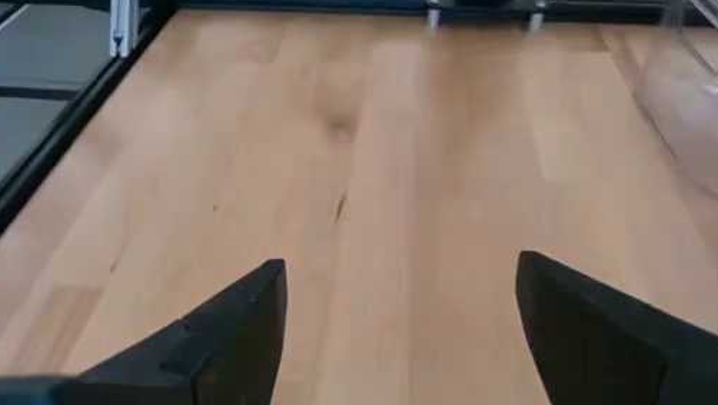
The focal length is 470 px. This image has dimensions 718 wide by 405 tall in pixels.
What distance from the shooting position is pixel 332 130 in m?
0.382

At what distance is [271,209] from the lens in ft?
1.062

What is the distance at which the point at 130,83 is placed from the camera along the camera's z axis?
42.9 centimetres

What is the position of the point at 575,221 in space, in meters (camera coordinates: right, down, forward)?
(0.147, 0.013, 0.316)

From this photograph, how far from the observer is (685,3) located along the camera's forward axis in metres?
0.356

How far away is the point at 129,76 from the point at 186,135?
0.386 ft

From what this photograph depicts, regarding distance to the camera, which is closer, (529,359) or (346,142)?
(529,359)

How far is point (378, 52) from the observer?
1.514ft

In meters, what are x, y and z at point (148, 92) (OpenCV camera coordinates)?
(-0.193, -0.101, 0.419)

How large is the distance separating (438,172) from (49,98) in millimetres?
1824

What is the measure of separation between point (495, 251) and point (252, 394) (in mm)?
246

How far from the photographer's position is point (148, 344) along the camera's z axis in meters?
0.064

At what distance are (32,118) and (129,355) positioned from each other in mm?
1924

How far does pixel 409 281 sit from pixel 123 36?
1.252ft

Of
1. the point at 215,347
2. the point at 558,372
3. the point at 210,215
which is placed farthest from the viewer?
the point at 210,215

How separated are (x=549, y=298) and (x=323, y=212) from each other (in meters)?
0.240

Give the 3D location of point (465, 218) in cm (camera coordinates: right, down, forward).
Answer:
(7.3, 1.1, 31.9)

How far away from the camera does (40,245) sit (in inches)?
11.88

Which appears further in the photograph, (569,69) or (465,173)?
(569,69)

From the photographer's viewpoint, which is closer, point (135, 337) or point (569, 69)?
point (135, 337)

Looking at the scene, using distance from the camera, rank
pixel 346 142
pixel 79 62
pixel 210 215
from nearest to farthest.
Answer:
pixel 210 215 < pixel 346 142 < pixel 79 62

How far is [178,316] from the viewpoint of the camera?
26.8 centimetres

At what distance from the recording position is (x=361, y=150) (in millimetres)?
364
